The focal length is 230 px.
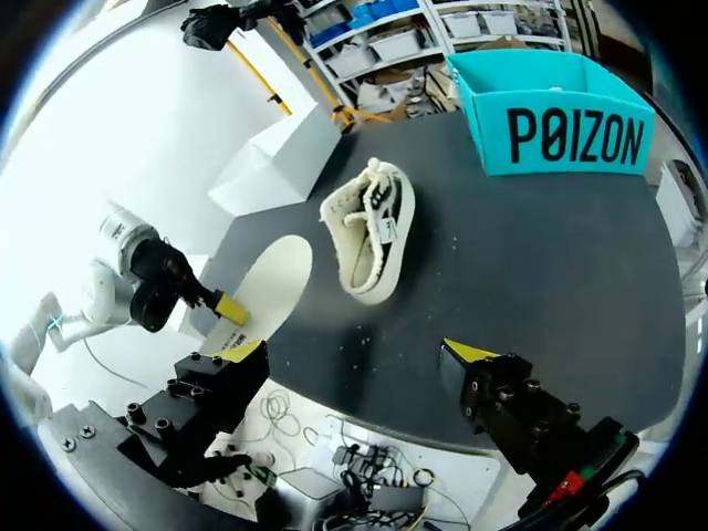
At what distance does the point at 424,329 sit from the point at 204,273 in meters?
1.19

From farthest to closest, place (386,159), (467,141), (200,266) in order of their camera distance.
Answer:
(200,266), (386,159), (467,141)

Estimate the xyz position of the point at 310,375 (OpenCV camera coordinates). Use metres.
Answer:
(-0.068, 0.170, 0.321)

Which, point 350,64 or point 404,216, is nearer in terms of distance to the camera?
point 404,216

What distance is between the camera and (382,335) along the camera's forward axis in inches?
11.91

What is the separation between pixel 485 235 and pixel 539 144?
184 millimetres

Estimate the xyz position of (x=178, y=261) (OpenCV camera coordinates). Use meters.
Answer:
(-0.210, -0.002, 0.220)

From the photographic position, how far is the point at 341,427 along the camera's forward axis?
2.724ft

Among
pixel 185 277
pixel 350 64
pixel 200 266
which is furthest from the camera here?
pixel 350 64

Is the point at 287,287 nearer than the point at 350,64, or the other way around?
the point at 287,287

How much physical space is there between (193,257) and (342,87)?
218.5 centimetres

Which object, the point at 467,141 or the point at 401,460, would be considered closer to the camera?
the point at 467,141

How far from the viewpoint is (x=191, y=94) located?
3.544 feet

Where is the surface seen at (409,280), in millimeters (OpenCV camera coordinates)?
(77, 24, 324)

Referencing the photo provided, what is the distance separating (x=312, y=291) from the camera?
40.2 cm

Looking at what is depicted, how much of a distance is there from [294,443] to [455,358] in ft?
4.40

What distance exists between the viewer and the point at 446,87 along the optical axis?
1.30 m

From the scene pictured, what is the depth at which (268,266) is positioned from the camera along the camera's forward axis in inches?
11.65

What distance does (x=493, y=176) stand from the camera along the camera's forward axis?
0.33 metres

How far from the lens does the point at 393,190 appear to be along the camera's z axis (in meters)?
0.35

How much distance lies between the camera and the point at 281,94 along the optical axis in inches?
66.10

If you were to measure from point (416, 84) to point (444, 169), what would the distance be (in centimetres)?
177.2

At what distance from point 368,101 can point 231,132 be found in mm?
1485
